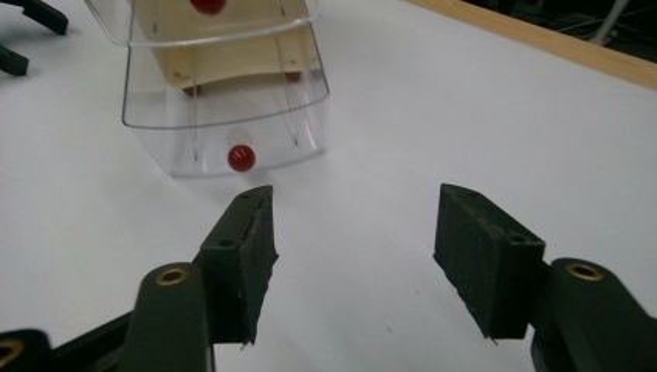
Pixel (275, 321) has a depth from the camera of 0.18 m.
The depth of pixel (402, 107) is 0.29 m.
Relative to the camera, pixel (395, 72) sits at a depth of 0.33 m.
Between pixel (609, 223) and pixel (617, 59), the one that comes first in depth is pixel (609, 223).
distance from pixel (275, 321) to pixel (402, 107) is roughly 0.20 m
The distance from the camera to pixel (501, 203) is 0.23 m.
